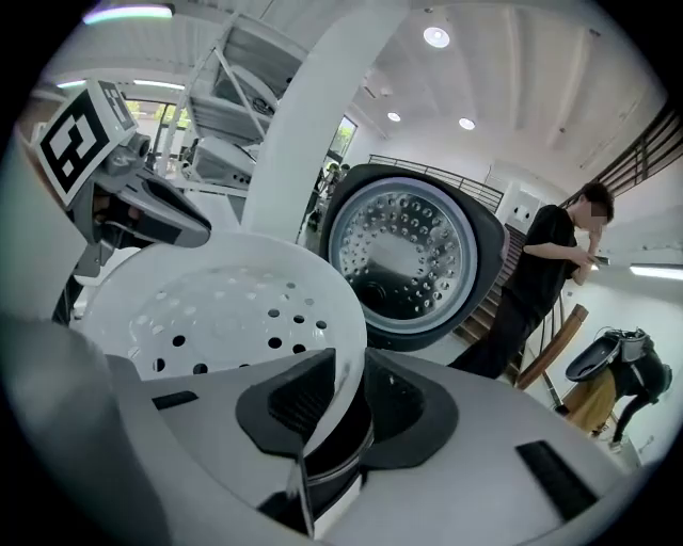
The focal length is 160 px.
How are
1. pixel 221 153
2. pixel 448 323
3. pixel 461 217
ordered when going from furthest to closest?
pixel 221 153
pixel 448 323
pixel 461 217

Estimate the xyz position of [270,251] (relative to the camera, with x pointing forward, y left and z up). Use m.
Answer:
(0.174, 0.092, 0.024)

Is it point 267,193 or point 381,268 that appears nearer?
point 381,268

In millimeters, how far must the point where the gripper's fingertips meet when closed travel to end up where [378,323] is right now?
170

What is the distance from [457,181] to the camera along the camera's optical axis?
437.9cm

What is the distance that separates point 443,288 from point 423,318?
0.055 meters

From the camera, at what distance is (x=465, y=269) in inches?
6.83

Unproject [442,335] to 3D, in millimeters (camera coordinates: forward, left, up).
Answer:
(197, -128, -88)

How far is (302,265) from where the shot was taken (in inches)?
6.73

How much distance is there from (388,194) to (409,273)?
11.6cm

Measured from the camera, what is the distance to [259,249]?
17.3 centimetres

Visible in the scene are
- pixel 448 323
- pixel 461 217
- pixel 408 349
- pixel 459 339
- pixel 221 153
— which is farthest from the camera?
pixel 459 339

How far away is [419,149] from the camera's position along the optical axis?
4.770 meters

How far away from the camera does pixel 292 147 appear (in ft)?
1.868

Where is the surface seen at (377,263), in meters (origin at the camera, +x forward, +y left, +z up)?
(0.250, -0.043, 0.012)

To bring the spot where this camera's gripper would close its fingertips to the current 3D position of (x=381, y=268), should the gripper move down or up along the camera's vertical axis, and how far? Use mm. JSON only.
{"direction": "up", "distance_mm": 59}

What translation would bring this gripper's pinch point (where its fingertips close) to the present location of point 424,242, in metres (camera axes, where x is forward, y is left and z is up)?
(0.095, -0.106, 0.092)

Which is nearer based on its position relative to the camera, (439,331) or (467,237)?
(467,237)

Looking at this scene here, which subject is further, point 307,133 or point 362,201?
point 307,133

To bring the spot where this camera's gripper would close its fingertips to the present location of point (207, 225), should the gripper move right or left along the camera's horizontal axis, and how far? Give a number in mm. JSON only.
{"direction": "left", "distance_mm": 148}

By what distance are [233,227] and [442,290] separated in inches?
64.06

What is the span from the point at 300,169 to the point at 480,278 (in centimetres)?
78.2

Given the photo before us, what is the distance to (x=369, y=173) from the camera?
0.684 feet

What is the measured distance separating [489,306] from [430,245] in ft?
9.282

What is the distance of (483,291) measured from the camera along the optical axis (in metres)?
0.158

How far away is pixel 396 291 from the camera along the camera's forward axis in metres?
0.242

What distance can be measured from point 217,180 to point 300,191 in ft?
1.534
